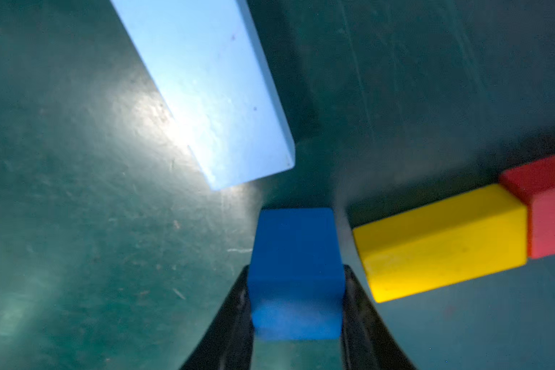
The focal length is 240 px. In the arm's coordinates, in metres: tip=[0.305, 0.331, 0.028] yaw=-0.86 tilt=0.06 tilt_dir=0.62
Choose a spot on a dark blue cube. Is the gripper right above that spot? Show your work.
Dark blue cube: pixel (296, 248)
Going straight down, the gripper lands at: (300, 292)
Error right in the picture ~ -0.001 m
Error up in the picture ~ 0.023 m
Picture right, in the arm's axes = (cos(yaw), sin(yaw)) = (cos(-0.86), sin(-0.86)) = (0.652, -0.758)
Picture up, in the arm's axes = (-sin(yaw), cos(yaw)) = (0.758, 0.652)
Move = error right * picture right + error up * picture up = -0.001 * (0.652, -0.758) + 0.023 * (0.758, 0.652) = (0.017, 0.016) m
Target = tip + move = (0.305, 0.331) + (0.017, 0.016) = (0.322, 0.347) m
Distance to move = sqrt(0.017**2 + 0.016**2) = 0.023 m
Lined up (within 0.02 m)? 0.023 >= 0.02, so no
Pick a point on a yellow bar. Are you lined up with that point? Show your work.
Yellow bar: pixel (442, 240)
Going straight down, the gripper lands at: (300, 292)
Error right in the picture ~ 0.051 m
Error up in the picture ~ 0.023 m
Picture right, in the arm's axes = (cos(yaw), sin(yaw)) = (cos(-0.86), sin(-0.86)) = (0.652, -0.758)
Picture up, in the arm's axes = (-sin(yaw), cos(yaw)) = (0.758, 0.652)
Move = error right * picture right + error up * picture up = 0.051 * (0.652, -0.758) + 0.023 * (0.758, 0.652) = (0.051, -0.024) m
Target = tip + move = (0.305, 0.331) + (0.051, -0.024) = (0.356, 0.307) m
Distance to move = sqrt(0.051**2 + (-0.024)**2) = 0.056 m
Lined up (within 0.02 m)? 0.056 >= 0.02, so no
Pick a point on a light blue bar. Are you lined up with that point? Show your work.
Light blue bar: pixel (198, 65)
Going straight down, the gripper lands at: (300, 292)
Error right in the picture ~ -0.029 m
Error up in the picture ~ 0.079 m
Picture right, in the arm's axes = (cos(yaw), sin(yaw)) = (cos(-0.86), sin(-0.86)) = (0.652, -0.758)
Picture up, in the arm's axes = (-sin(yaw), cos(yaw)) = (0.758, 0.652)
Move = error right * picture right + error up * picture up = -0.029 * (0.652, -0.758) + 0.079 * (0.758, 0.652) = (0.041, 0.073) m
Target = tip + move = (0.305, 0.331) + (0.041, 0.073) = (0.346, 0.404) m
Distance to move = sqrt(0.041**2 + 0.073**2) = 0.084 m
Lined up (within 0.02 m)? 0.084 >= 0.02, so no
